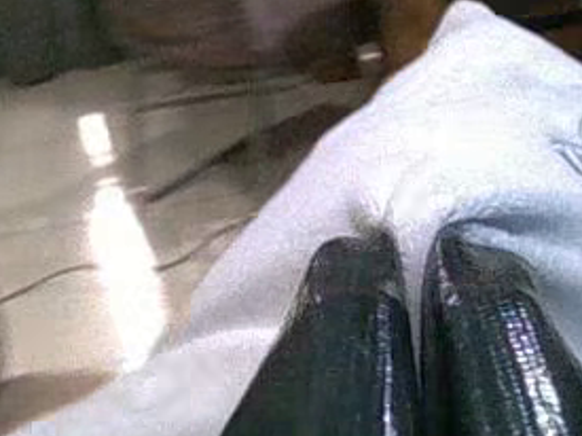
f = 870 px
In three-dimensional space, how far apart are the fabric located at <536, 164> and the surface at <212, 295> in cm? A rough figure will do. Around 5 cm, point to point.
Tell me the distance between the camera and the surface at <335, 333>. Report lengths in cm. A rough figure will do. It's 7 cm away.
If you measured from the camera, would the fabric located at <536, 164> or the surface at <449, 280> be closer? The surface at <449, 280> is in front.
